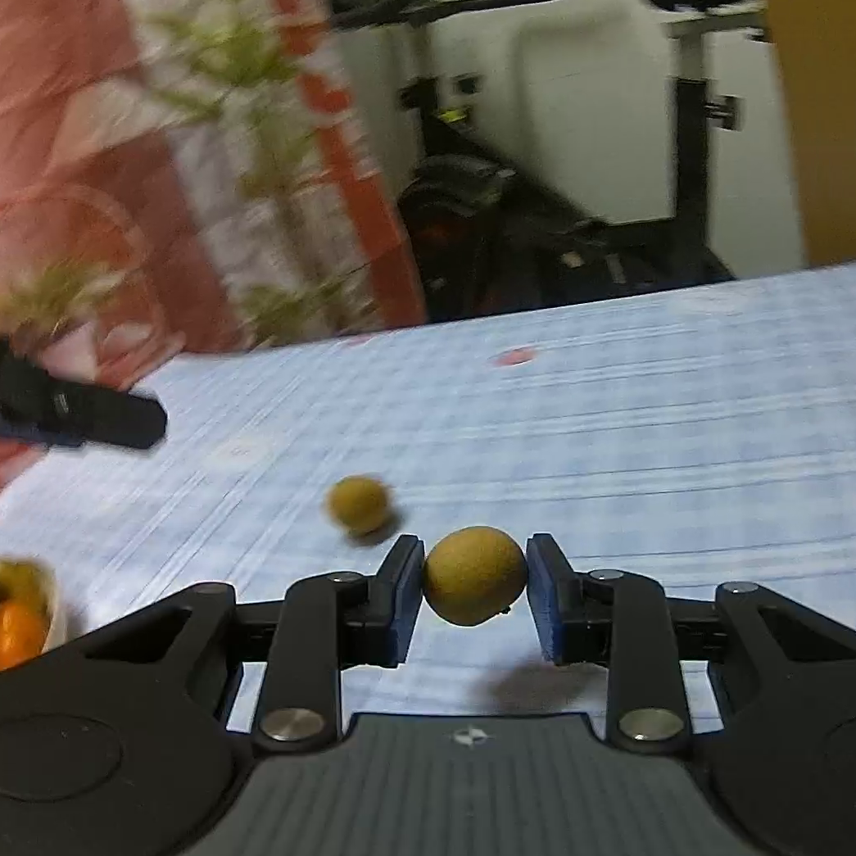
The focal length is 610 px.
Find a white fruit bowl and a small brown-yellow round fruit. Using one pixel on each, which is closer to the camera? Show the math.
White fruit bowl: at (53, 608), depth: about 21.4 cm
Small brown-yellow round fruit: at (475, 575), depth: about 12.6 cm
Compare the depths: 12.6 < 21.4
Answer: small brown-yellow round fruit
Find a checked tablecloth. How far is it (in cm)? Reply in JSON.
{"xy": [721, 448], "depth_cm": 24.0}
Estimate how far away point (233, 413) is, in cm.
44.0
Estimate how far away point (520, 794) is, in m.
0.047
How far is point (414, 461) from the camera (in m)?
0.305
